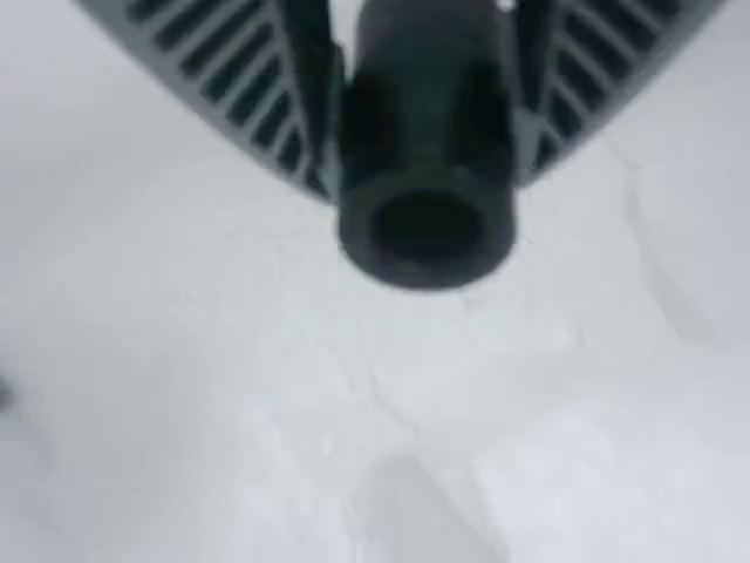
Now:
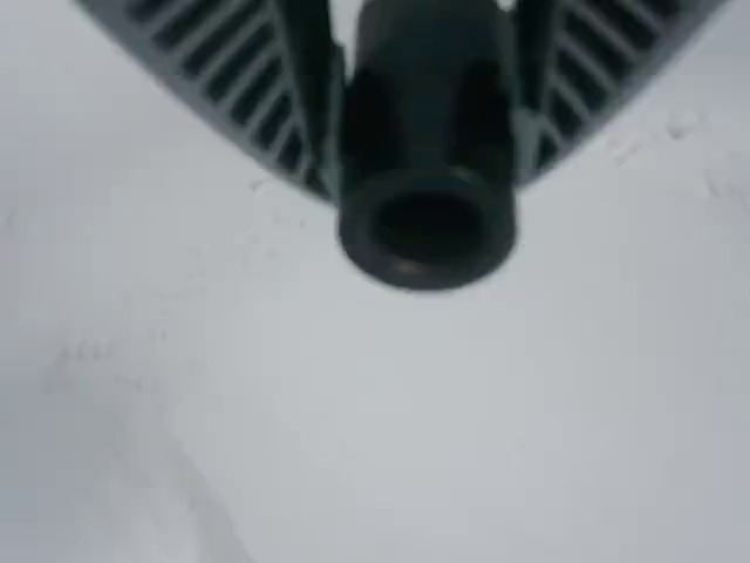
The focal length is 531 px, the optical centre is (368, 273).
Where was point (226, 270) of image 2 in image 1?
[148, 319]
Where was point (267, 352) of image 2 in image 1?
[199, 399]
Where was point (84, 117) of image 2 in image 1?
out of view
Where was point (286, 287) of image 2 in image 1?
[212, 335]
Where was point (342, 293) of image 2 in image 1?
[272, 340]
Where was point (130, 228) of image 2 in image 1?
[43, 279]
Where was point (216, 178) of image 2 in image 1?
[126, 227]
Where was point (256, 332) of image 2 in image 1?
[185, 380]
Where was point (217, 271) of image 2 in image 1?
[138, 320]
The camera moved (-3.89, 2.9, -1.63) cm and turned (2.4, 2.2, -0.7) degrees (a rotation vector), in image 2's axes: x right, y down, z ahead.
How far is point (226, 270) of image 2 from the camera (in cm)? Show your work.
Same point in image 1: (148, 319)
Lens distortion: small
Corrected for the turn = (148, 319) rotated by (-2.4, -2.2, 0.7) degrees = (122, 340)
Parallax in x = 122 - 226 = -104 px
Pixels from centre = 122 - 368 = -246 px
Depth = (focal length · move right - pixels from centre · move ahead) / parallax = (531 · (-3.89) - (-246) · (-1.63)) / (-104) = (-2065.59 - 400.98) / (-104) = -2466.57 / (-104) = 23.7 cm
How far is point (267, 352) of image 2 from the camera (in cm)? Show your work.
Same point in image 1: (199, 399)
Lens distortion: small
Corrected for the turn = (199, 399) rotated by (-2.4, -2.2, 0.7) degrees = (173, 422)
Parallax in x = 173 - 267 = -94 px
Pixels from centre = 173 - 368 = -195 px
Depth = (focal length · move right - pixels from centre · move ahead) / parallax = (531 · (-3.89) - (-195) · (-1.63)) / (-94) = (-2065.59 - 317.85) / (-94) = -2383.44 / (-94) = 25.4 cm
